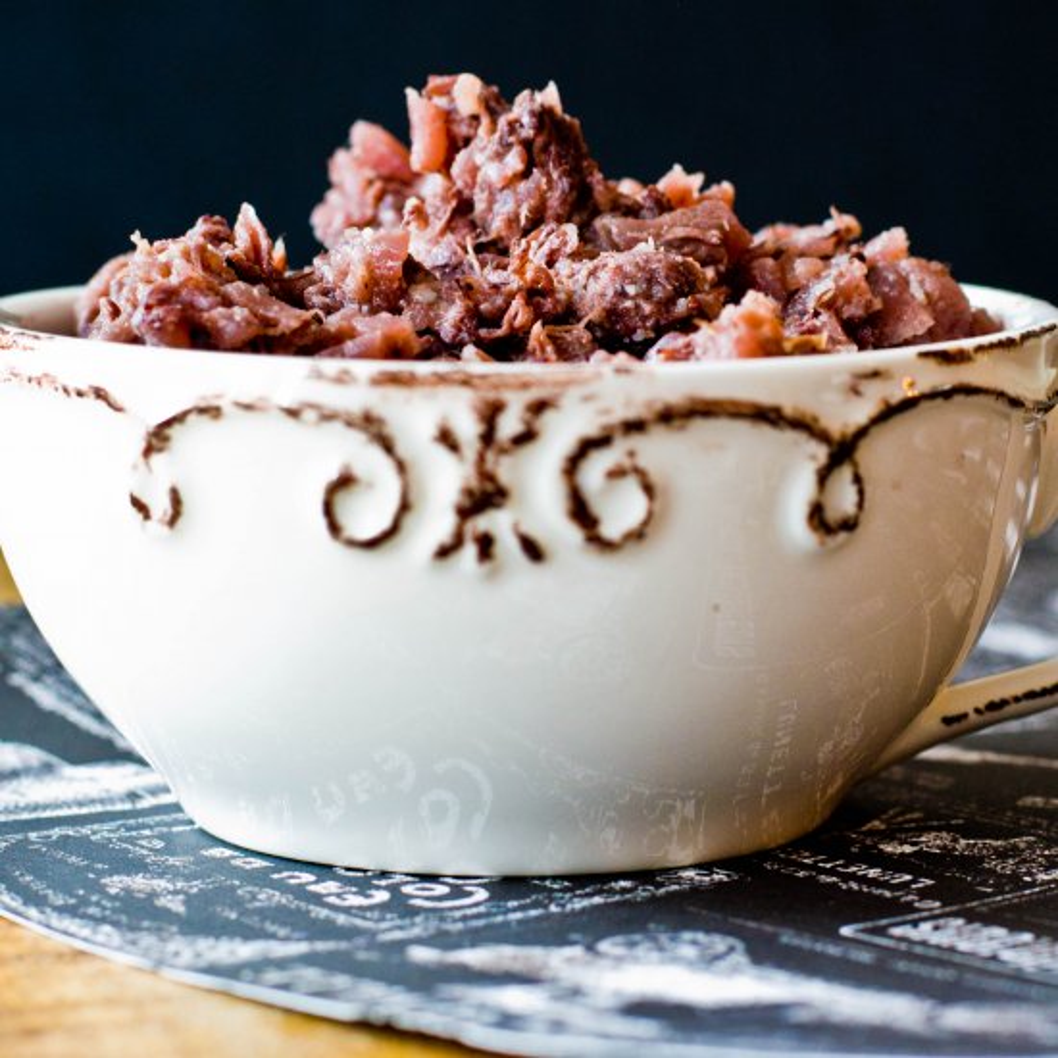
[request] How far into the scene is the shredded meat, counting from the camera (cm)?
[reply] 34.1 centimeters, roughly.
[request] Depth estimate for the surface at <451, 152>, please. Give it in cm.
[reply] It's roughly 37.4 centimeters from the lens.
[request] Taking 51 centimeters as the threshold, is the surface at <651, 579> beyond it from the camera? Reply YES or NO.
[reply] NO
